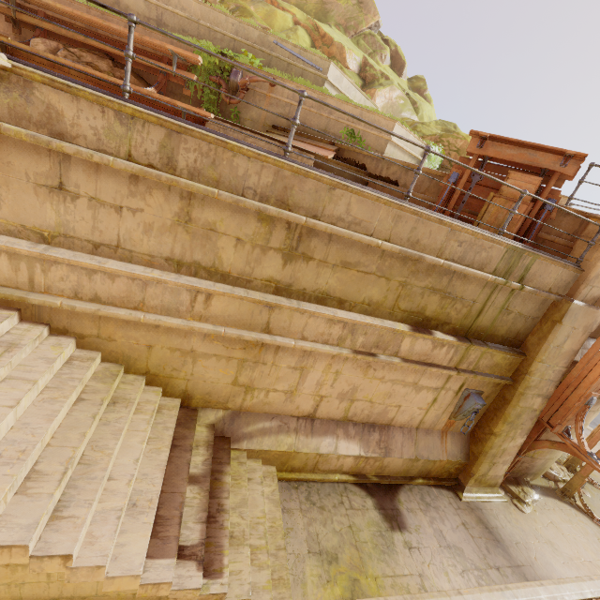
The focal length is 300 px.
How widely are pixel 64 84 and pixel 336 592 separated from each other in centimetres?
818

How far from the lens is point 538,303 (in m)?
6.52

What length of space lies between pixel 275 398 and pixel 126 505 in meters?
2.91

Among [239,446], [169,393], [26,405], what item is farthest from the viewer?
[239,446]

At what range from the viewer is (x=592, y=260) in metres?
6.23

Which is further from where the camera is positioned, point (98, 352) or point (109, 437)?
point (98, 352)

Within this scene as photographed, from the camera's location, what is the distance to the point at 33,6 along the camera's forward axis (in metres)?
9.47

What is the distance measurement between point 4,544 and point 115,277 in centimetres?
306

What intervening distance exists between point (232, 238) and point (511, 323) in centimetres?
624

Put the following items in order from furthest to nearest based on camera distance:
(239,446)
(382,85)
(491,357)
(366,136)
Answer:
(382,85) > (366,136) > (491,357) > (239,446)

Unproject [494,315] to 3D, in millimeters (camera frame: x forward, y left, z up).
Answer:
(6438, -4174, -332)

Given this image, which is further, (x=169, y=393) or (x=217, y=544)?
(x=169, y=393)

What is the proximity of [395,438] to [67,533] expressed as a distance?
616 cm

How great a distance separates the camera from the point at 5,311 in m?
4.21

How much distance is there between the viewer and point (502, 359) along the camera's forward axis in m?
6.80

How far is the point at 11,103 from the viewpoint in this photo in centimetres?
354

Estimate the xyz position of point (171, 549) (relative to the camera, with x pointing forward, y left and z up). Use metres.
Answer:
(3.70, 1.59, -3.08)

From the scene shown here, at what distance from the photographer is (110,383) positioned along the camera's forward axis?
4633mm

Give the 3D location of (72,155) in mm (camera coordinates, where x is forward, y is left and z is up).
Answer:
(3779, 2864, 1825)

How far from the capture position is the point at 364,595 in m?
5.00

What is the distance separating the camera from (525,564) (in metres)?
6.41

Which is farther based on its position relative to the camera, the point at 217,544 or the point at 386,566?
the point at 386,566

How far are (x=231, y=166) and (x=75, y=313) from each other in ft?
10.6
